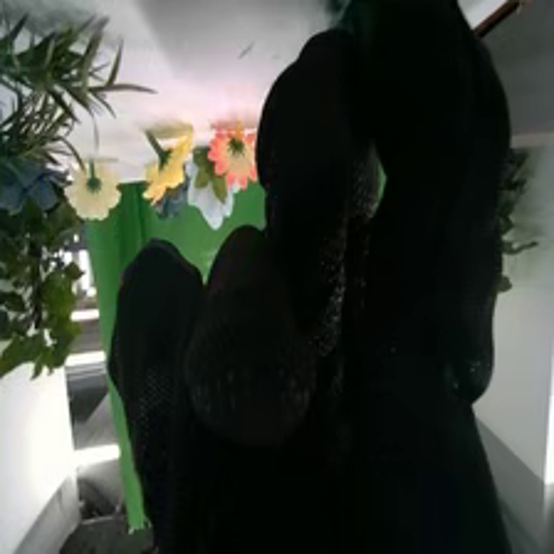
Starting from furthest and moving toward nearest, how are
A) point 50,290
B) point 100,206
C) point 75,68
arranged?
point 50,290 > point 100,206 > point 75,68

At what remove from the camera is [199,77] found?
13.3 cm

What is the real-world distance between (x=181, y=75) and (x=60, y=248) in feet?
10.063

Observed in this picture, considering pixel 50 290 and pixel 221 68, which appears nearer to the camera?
pixel 221 68

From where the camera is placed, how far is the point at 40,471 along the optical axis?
8.884 ft

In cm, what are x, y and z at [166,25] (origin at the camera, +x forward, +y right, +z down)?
(9.4, -3.8, -4.8)

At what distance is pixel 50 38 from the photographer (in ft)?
0.279

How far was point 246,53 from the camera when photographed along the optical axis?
119mm

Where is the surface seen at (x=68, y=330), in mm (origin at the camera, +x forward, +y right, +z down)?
(2553, -1952, 286)

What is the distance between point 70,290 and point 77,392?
4.058 feet

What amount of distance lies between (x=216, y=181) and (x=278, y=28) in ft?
0.524

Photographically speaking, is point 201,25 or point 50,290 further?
point 50,290

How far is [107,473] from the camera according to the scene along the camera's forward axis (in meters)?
3.342

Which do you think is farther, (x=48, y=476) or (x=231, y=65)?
(x=48, y=476)

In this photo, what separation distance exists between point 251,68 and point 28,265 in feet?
10.095

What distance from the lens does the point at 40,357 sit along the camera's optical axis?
2430mm

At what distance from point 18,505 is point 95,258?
2181mm

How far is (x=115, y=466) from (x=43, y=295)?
150.2cm

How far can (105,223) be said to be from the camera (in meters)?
1.315

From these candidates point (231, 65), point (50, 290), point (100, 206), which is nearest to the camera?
point (231, 65)

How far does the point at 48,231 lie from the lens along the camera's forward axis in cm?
237.2

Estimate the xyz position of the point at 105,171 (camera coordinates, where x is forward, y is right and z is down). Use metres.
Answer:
(0.267, -0.168, -0.056)

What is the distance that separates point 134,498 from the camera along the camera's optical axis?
1.580m
